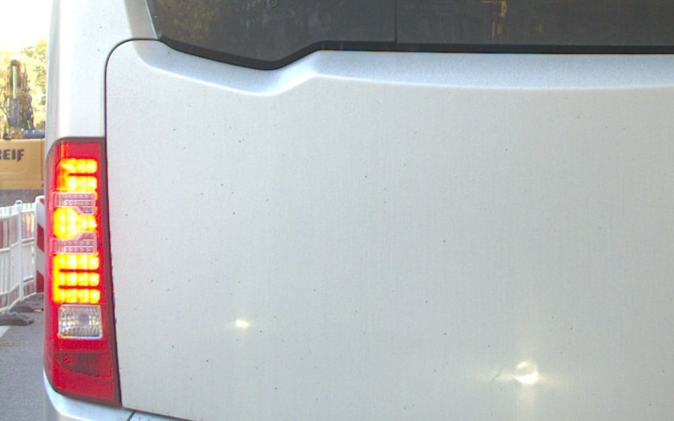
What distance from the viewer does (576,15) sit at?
6.05m

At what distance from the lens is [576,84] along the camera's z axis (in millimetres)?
6028

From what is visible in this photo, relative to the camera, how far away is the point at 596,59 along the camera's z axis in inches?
240

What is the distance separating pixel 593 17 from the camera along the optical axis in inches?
238

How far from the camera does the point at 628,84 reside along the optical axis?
601cm

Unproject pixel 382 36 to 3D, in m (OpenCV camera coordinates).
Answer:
(0.12, -0.44, 6.09)

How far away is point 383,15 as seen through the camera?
6061mm

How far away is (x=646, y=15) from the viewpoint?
19.8 feet

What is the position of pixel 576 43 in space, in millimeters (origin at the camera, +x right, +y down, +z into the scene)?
(613, -426, 6128)

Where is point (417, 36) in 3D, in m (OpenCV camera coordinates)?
(0.20, -0.44, 6.07)

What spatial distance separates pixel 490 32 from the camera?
6048 mm

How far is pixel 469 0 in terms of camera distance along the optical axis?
6091 mm
